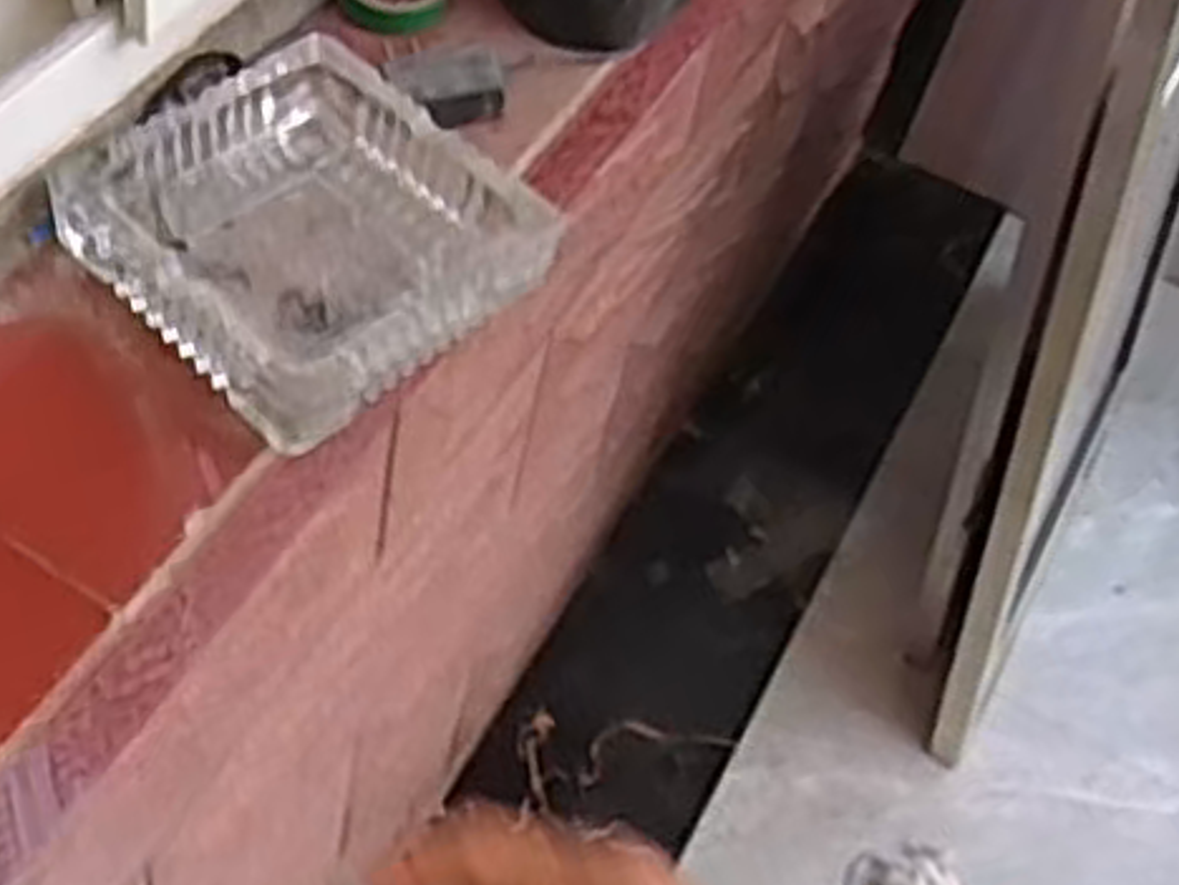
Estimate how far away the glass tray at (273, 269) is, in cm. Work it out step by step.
Edge pixels: (48, 180), (561, 236)
True size ≈ 19.9 cm
Size in the image = √((561 - 48)² + (236 - 180)²) = 516 px
Focal length ≈ 1590 px
Distance = focal length · true size / size in the image = 1590 · 19.9 / 516 = 61.3 cm
